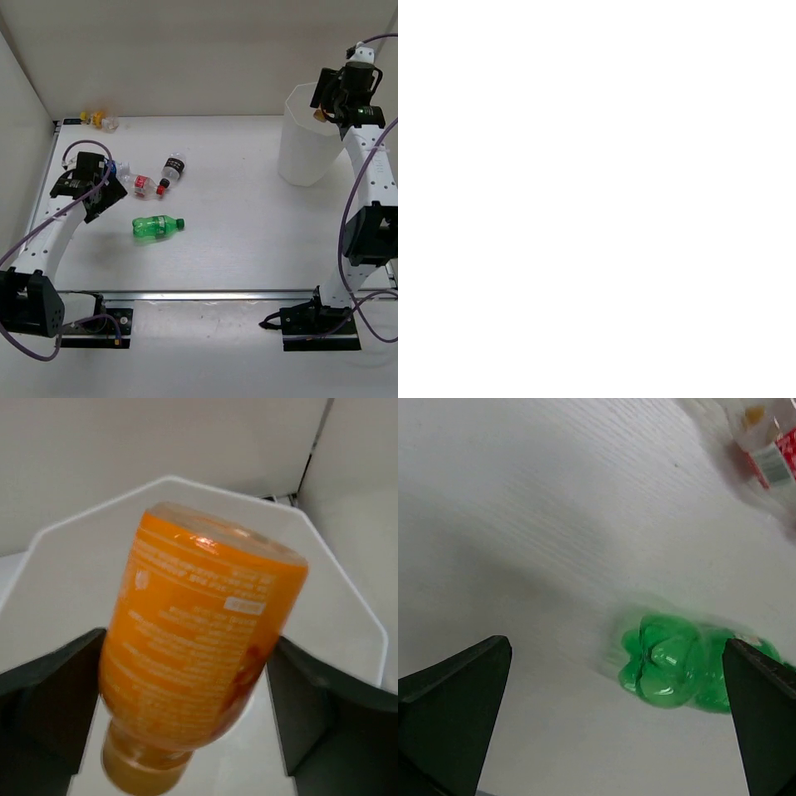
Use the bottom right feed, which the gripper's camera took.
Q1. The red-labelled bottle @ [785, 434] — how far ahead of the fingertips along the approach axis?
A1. About 12 cm along the axis.

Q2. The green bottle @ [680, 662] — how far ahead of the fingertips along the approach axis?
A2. About 4 cm along the axis.

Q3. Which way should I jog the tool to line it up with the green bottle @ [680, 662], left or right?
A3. My answer: right.

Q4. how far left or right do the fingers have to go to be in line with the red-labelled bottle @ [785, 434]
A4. Should be 9 cm right.

